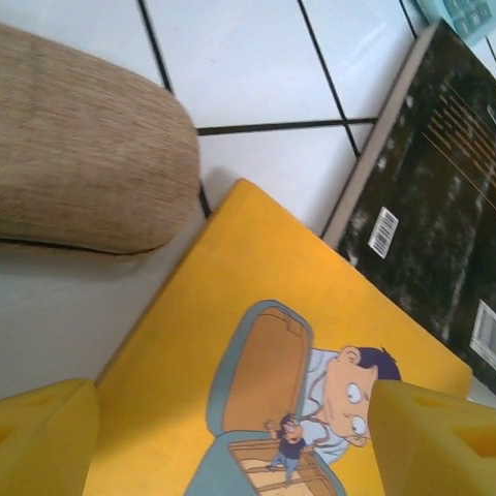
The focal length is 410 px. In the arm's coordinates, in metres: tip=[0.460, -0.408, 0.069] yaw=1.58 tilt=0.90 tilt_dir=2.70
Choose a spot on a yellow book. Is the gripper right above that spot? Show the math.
Yellow book: at (210, 352)
Going straight down, the gripper lands at: (169, 396)
Error right in the image ≈ 0.014 m
Error up in the image ≈ 0.014 m
Image right, in the arm's axes = (cos(yaw), sin(yaw)) = (cos(1.58), sin(1.58)) = (-0.009, 1.000)
Image up, in the arm's axes = (-sin(yaw), cos(yaw)) = (-1.000, -0.009)
Move = error right × image right + error up × image up = 0.014 × (-0.009, 1.000) + 0.014 × (-1.000, -0.009) = (-0.014, 0.014) m
Goal = tip + move = (0.460, -0.408) + (-0.014, 0.014) = (0.446, -0.394) m
Length of the move = √((-0.014)² + 0.014²) = 0.01980 m
Lined up (within 0.02 m)? 0.01980 < 0.02, so yes
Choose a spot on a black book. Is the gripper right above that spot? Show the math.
Black book: at (457, 197)
Going straight down, the gripper lands at: (169, 396)
Error right in the image ≈ 0.161 m
Error up in the image ≈ 0.102 m
Image right, in the arm's axes = (cos(yaw), sin(yaw)) = (cos(1.58), sin(1.58)) = (-0.009, 1.000)
Image up, in the arm's axes = (-sin(yaw), cos(yaw)) = (-1.000, -0.009)
Move = error right × image right + error up × image up = 0.161 × (-0.009, 1.000) + 0.102 × (-1.000, -0.009) = (-0.103, 0.160) m
Goal = tip + move = (0.460, -0.408) + (-0.103, 0.160) = (0.357, -0.248) m
Length of the move = √((-0.103)² + 0.160²) = 0.190 m
Lined up (within 0.02 m)? 0.190 ≥ 0.02, so no
